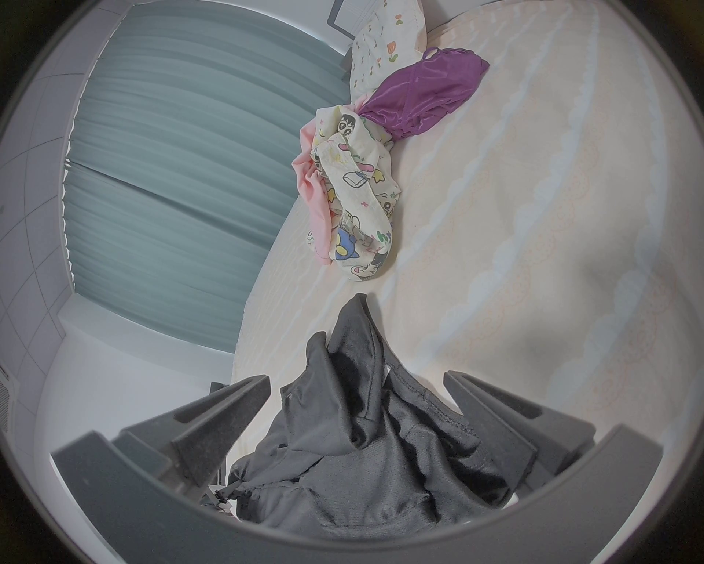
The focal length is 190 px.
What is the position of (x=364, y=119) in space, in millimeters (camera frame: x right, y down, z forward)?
(21, -260, 245)

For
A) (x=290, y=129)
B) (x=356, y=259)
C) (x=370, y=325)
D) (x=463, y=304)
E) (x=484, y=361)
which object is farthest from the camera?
(x=290, y=129)

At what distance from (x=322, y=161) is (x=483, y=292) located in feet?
0.687

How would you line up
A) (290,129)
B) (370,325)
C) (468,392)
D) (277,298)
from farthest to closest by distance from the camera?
(290,129)
(277,298)
(370,325)
(468,392)

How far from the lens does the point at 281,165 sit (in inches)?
49.45

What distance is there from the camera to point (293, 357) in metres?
0.326

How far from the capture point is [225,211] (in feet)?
4.339

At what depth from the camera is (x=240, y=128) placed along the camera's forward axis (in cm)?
100.3

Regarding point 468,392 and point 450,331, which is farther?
point 450,331

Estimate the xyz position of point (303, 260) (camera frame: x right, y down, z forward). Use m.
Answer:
(-0.119, -0.055, 0.464)

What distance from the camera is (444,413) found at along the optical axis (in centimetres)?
10.1

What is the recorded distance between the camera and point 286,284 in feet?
1.746

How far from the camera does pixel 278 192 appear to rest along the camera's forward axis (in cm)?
137.0

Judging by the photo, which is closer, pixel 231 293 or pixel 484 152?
pixel 484 152

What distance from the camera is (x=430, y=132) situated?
0.217m

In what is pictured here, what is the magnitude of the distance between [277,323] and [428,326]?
430 mm

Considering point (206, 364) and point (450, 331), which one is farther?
point (206, 364)

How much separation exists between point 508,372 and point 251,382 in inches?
5.33

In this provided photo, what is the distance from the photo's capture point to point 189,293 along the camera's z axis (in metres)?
1.626

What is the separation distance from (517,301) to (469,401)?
6.8 cm

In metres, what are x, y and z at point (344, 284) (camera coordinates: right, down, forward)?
(-0.010, 0.002, 0.260)

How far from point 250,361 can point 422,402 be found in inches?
27.67

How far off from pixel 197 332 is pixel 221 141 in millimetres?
2096
